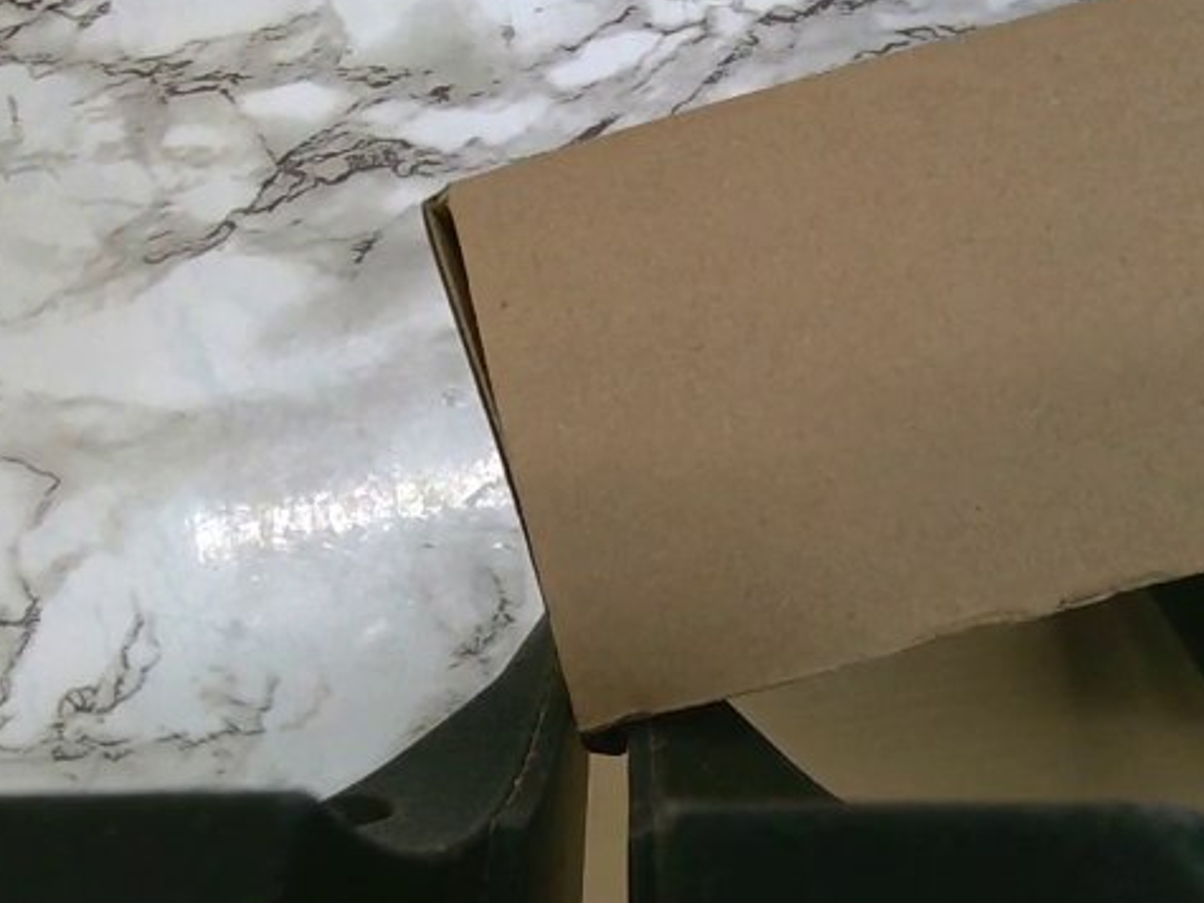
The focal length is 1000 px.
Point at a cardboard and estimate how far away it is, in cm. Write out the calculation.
Pixel: (1032, 318)
Edges: (939, 46), (1090, 599)
Size in the image = sqrt((1090 - 939)^2 + (599 - 46)^2) = 573 px
Real size ≈ 5.9 cm
Depth = focal length * real size / size in the image = 1000 * 5.9 / 573 = 10.3 cm
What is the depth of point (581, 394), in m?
0.103
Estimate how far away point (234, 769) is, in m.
0.208
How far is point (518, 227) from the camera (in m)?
0.107
